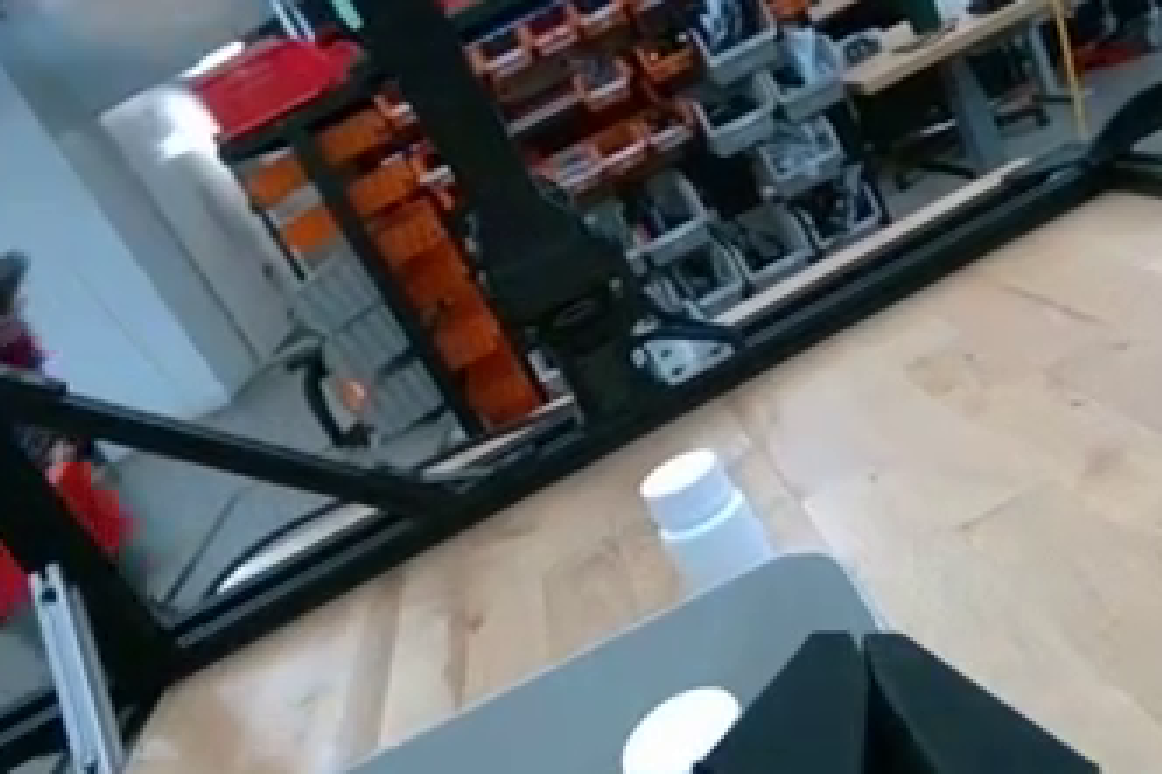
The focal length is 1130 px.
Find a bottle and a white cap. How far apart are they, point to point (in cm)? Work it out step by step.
Bottle: pixel (715, 541), depth ≈ 46.8 cm
White cap: pixel (684, 726), depth ≈ 30.2 cm
Gap in the image plane ≈ 4.1 cm
Depth gap = 46.8 - 30.2 = 16.6 cm
Total distance = √(gap in the image plane² + depth gap²) = √(4.1² + 16.6²) = 17.1 cm
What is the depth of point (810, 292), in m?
0.820
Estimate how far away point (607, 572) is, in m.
0.602
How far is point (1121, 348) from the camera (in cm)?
55.9
